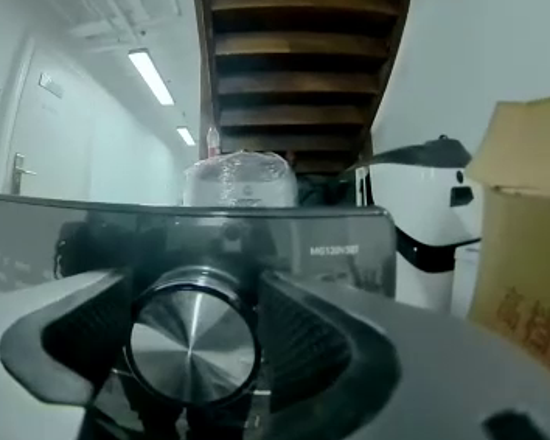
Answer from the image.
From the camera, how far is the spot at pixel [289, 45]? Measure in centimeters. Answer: 121.8 cm
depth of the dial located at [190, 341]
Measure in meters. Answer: 0.109 m
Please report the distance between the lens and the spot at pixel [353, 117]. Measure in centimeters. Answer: 180.1 cm
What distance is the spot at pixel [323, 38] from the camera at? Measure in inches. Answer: 49.2 in
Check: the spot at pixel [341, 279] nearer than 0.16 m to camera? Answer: yes
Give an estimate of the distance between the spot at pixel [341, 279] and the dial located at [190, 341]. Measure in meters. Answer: 0.078 m
